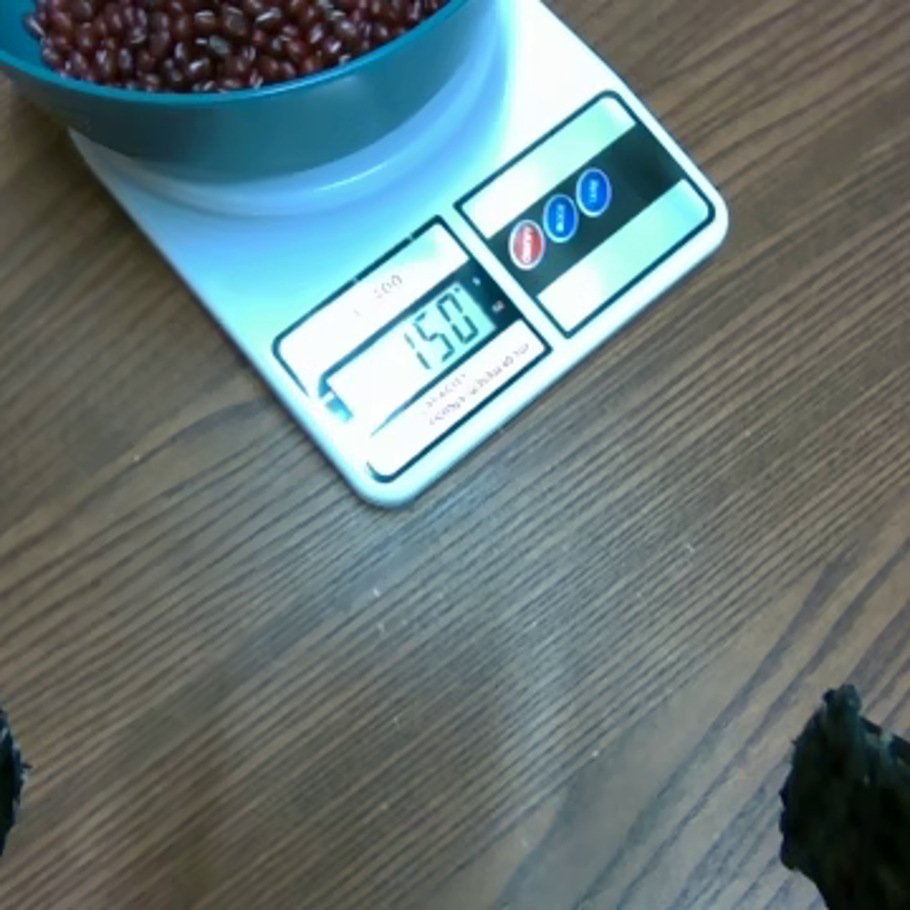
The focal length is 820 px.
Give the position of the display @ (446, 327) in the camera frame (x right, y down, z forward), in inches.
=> (0.3, -1.6, 10.0)
